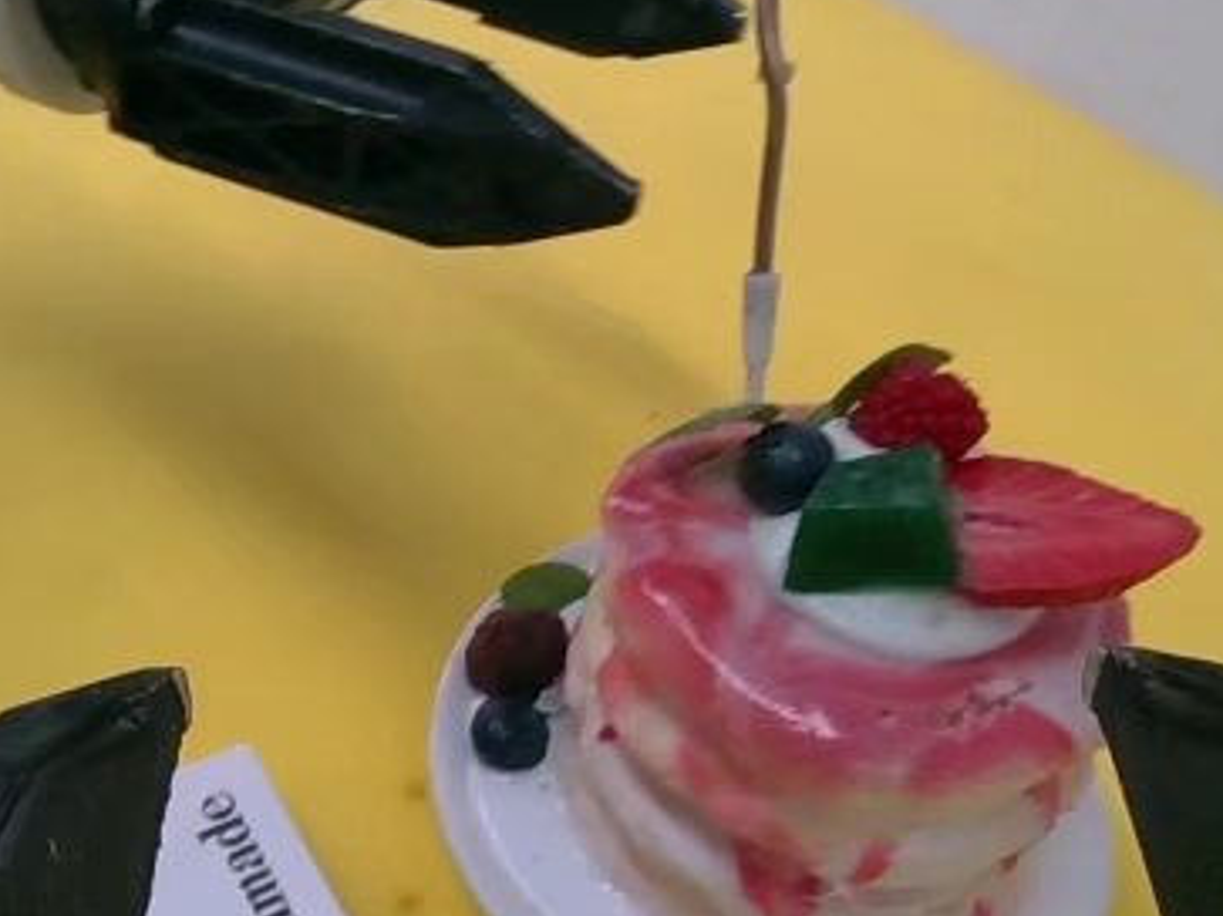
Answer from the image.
1. Which direction, left or right in the image, do you nudge the strawberry seen at (1052, 537) to move it farther from the cake seen at (820, 735)? Return JSON.
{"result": "right"}
2. Horizontally in the camera view, the space between the cake seen at (820, 735) and the strawberry seen at (1052, 537) lies on which side of the strawberry seen at (1052, 537), right or left? Return JSON.
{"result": "left"}
3. Which word should not go in the gap of 'in real life, the strawberry seen at (1052, 537) is ___ than the cake seen at (820, 735)', bigger or smaller? Return JSON.
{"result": "bigger"}
